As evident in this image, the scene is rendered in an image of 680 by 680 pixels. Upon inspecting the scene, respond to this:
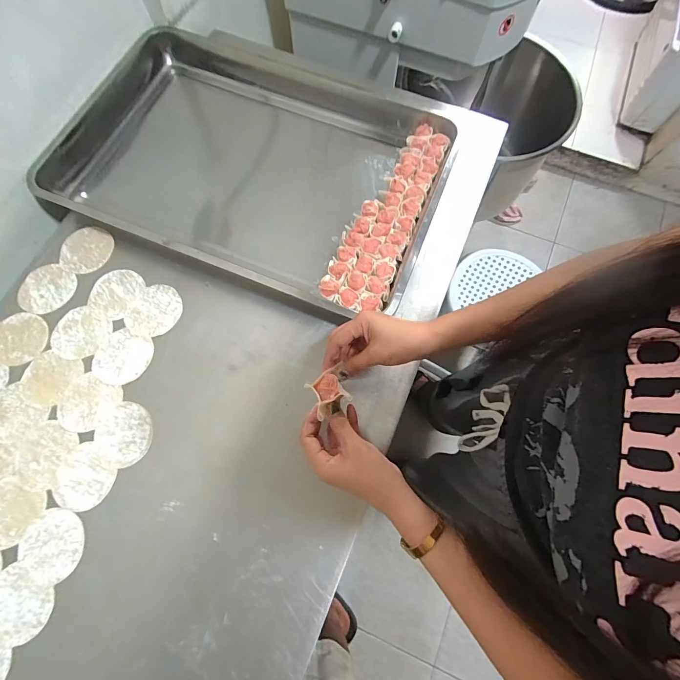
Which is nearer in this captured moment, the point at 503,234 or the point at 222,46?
the point at 222,46

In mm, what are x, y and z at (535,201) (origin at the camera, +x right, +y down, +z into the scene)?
(836, -594, 1471)

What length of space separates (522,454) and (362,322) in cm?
19.4

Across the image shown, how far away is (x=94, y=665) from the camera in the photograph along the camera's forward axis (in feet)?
1.246

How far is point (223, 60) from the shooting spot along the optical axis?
609 mm

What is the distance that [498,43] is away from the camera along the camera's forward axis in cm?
68.5

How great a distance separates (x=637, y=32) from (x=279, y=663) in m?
2.416

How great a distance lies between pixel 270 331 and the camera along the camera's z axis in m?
0.502

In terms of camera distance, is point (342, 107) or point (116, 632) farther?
point (342, 107)

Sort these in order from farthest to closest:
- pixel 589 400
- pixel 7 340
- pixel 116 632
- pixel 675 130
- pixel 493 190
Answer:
pixel 675 130 > pixel 493 190 > pixel 7 340 > pixel 116 632 > pixel 589 400

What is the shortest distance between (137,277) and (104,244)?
8.1 centimetres

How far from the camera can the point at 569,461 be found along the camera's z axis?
19.6 centimetres

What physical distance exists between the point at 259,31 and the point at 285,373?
80.7 cm

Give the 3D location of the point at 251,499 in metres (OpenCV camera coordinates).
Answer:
(-0.111, 0.200, 0.430)

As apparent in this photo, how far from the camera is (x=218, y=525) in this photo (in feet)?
1.390

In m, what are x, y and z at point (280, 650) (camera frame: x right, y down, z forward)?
(-0.066, 0.345, 0.382)

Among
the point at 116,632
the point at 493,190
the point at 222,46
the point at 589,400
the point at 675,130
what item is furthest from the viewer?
the point at 675,130

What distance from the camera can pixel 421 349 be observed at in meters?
0.362

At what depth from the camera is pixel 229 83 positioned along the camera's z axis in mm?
627

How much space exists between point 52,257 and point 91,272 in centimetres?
12.4

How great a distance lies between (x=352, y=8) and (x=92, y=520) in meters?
1.035

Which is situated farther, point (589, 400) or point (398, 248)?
point (398, 248)

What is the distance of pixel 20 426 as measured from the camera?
455mm
